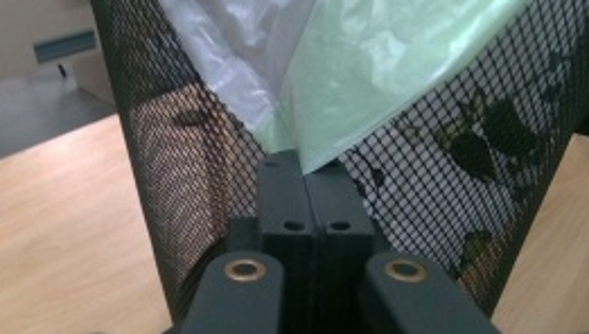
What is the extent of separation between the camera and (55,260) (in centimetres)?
37.4

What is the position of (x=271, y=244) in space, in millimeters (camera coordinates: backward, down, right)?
(-80, 13, -4)

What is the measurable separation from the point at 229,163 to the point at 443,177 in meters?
0.065

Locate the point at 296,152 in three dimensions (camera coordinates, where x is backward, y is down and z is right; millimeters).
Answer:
(-122, -4, 0)

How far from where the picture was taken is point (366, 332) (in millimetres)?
79

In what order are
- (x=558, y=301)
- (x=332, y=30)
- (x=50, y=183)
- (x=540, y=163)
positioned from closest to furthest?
1. (x=332, y=30)
2. (x=540, y=163)
3. (x=558, y=301)
4. (x=50, y=183)

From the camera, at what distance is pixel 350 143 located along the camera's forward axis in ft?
0.367

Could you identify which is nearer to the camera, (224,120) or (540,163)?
(224,120)

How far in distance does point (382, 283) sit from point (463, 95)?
0.254ft

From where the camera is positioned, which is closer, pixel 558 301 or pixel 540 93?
pixel 540 93

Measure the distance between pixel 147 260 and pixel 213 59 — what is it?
10.96 inches

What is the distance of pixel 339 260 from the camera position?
82mm

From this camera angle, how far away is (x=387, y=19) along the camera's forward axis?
118mm

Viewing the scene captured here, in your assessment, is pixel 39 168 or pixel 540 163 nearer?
pixel 540 163

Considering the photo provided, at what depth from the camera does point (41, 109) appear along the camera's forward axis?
191.8 cm

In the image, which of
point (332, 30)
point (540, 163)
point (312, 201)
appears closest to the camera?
point (312, 201)

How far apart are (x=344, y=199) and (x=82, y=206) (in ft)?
1.320

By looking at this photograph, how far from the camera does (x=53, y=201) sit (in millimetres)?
440

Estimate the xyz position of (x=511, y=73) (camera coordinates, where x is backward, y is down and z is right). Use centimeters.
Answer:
(-13.5, -2.5, 5.7)

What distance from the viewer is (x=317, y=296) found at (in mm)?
84

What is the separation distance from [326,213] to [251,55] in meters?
0.074

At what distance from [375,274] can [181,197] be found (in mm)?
112

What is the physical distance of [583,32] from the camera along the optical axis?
142mm
